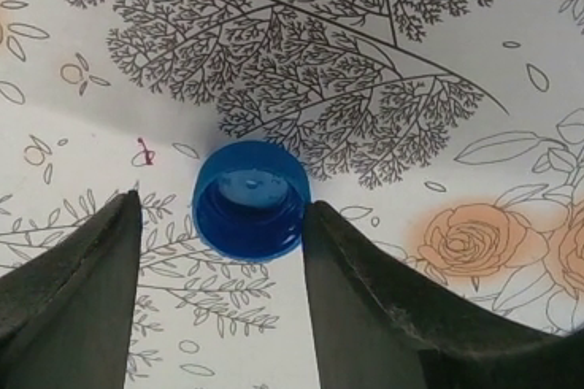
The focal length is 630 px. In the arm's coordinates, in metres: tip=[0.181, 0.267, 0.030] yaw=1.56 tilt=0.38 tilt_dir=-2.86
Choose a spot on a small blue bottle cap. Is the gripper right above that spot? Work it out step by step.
Small blue bottle cap: pixel (251, 194)
Spot straight below the gripper: (227, 178)
Gap right in the picture: about 0.006 m
Gap up in the picture: about -0.007 m
Picture right, in the arm's axes = (cos(yaw), sin(yaw)) = (cos(1.56), sin(1.56)) = (0.011, 1.000)
Picture up, in the arm's axes = (-sin(yaw), cos(yaw)) = (-1.000, 0.011)
Move = gap right * picture right + gap up * picture up = 0.006 * (0.011, 1.000) + (-0.007) * (-1.000, 0.011) = (0.007, 0.006) m
New position = tip + move = (0.181, 0.267) + (0.007, 0.006) = (0.188, 0.273) m
Length of the move = sqrt(0.007^2 + 0.006^2) = 0.009 m
Lined up (within 0.02 m)? 0.009 < 0.02, so yes
